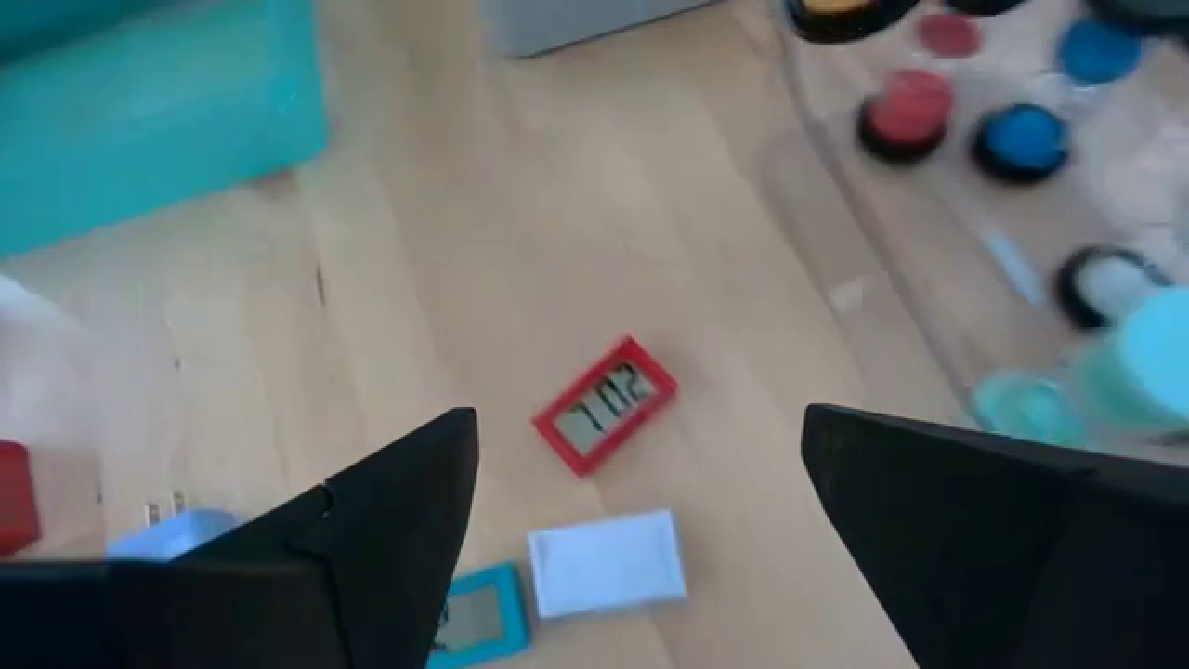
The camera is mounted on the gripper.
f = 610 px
<question>If the arm was aimed at the pale blue block at (x=162, y=541) but stopped at the red clock, on which side of its target did it miss, left or right? Answer in JSON.</question>
<answer>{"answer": "right"}</answer>
<question>Which way would you flick the white block at (x=608, y=560), right or left from the camera's view, to shrink its gap to the pale blue block at (x=162, y=541)? Answer in JSON.</question>
<answer>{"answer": "left"}</answer>
<question>Suppose you tipped the photo onto its side so its top edge faced right. Which of the pale blue block at (x=162, y=541) or the red clock would sit nearer the right edge? Answer in JSON.</question>
<answer>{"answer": "the red clock"}</answer>
